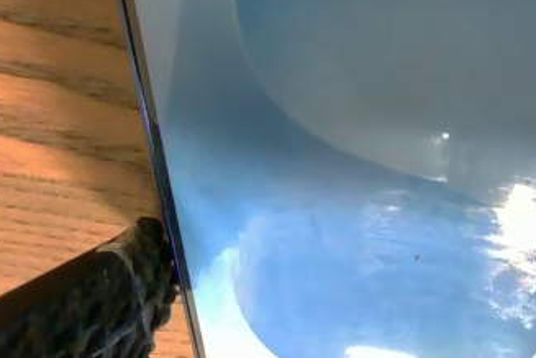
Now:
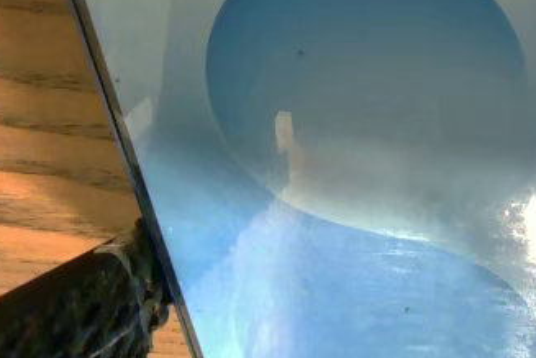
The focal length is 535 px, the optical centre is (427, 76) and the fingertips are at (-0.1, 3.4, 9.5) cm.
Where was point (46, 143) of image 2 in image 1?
[45, 44]
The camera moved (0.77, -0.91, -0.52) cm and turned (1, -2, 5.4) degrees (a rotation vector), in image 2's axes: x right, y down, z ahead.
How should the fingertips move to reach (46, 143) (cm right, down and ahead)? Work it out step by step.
Same point in image 1: (45, 44)
Lens distortion: small
With the camera's turn undone = (45, 44) rotated by (-1, 2, -5.4) degrees = (72, 88)
Parallax in y = 88 - 143 = -55 px
Pixels from centre = 88 - 76 = 12 px
Depth = (focal length * move down - pixels from centre * move ahead) / parallax = (535 * (-0.91) - 12 * (-0.52)) / (-55) = (-486.85 - (-6.24)) / (-55) = -480.61 / (-55) = 8.7 cm
Right of the camera = (x - centre x) * depth / focal length = (46 - 427) * 8.7 / 535 = -6.2 cm
Down from the camera = (y - centre y) * depth / focal length = (143 - 76) * 8.7 / 535 = 1.1 cm
From the fingertips = (right, down, depth) - fingertips = (-6.2, 1.1, 8.7) - (-0.1, 3.4, 9.5) = (-6.1, -2.3, -0.8) cm
If I closed now, would that point be between the fingertips? no
